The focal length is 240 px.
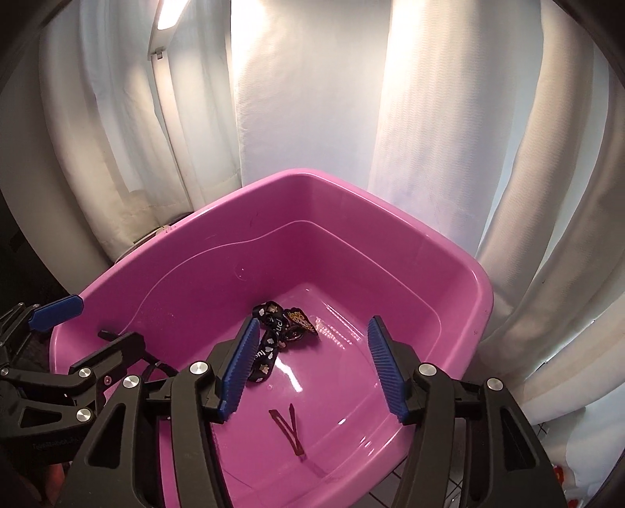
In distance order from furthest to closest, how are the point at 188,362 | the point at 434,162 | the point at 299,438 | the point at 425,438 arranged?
the point at 188,362
the point at 299,438
the point at 434,162
the point at 425,438

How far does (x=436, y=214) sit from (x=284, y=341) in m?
0.236

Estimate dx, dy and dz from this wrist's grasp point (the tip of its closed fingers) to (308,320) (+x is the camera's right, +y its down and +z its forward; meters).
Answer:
(-0.009, 0.039, 0.196)

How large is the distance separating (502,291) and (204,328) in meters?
0.339

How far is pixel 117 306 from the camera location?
0.183 meters

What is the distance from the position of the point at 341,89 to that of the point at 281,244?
213 mm

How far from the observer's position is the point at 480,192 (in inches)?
5.51

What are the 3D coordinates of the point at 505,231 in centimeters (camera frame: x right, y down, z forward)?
(14.2, -2.6, 13.6)

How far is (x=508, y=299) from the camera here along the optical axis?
161 millimetres

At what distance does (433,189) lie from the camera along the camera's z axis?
0.560ft

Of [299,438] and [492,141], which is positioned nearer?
[492,141]

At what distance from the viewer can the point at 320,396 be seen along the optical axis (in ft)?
0.879

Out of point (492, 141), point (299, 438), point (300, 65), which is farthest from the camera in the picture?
point (299, 438)

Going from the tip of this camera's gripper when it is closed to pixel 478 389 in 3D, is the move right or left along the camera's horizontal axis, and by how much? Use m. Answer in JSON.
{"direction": "right", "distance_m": 0.061}

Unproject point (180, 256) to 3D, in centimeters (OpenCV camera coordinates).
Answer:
(-13.6, -0.9, 21.9)

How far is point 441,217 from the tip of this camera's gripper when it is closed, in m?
0.140

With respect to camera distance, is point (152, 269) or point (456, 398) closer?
point (456, 398)

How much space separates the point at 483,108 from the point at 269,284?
1.031 feet

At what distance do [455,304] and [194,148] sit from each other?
19.66 inches

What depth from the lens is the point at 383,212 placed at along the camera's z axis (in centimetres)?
20.8

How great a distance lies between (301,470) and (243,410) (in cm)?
10.6

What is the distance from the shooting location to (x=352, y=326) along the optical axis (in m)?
0.326

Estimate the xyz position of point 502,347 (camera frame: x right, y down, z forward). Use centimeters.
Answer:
(20.2, 8.8, 18.8)

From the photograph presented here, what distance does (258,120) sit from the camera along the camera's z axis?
23.9 cm

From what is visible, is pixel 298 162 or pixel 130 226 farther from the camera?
pixel 130 226

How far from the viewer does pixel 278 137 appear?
0.864 ft

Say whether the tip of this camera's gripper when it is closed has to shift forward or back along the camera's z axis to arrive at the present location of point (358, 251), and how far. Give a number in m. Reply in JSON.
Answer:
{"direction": "forward", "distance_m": 0.129}
